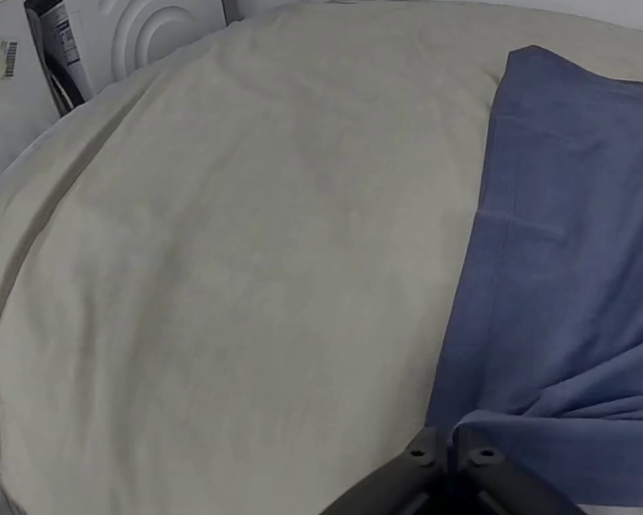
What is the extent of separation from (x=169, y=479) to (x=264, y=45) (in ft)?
2.190

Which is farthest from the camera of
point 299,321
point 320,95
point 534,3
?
point 534,3

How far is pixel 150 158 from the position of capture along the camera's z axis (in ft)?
1.234

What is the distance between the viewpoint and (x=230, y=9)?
4.072ft

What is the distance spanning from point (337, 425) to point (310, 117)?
0.944 ft

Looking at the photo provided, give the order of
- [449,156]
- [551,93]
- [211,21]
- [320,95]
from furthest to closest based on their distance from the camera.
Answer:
[211,21] → [320,95] → [551,93] → [449,156]

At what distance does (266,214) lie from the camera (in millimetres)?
260

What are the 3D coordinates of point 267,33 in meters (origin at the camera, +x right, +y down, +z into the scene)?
(-0.139, -0.453, 0.716)

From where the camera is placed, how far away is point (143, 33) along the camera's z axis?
89.0cm

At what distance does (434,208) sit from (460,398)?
0.408 ft

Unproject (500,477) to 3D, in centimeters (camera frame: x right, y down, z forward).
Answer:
(3.7, 5.0, 7.0)

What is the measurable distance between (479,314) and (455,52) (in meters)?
0.409

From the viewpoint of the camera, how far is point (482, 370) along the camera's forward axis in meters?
0.149

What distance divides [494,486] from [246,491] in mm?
112

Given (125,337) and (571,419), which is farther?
(125,337)

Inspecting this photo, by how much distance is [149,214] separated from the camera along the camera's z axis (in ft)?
0.984

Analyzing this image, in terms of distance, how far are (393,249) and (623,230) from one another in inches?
5.71

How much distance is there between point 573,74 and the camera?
0.339m

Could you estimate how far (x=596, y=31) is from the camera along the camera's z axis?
1.770 ft

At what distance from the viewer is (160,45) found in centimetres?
95.3

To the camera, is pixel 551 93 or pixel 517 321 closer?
pixel 517 321

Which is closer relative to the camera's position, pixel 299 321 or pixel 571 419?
pixel 571 419

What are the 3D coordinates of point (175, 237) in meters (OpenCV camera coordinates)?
(-0.106, -0.014, 0.268)
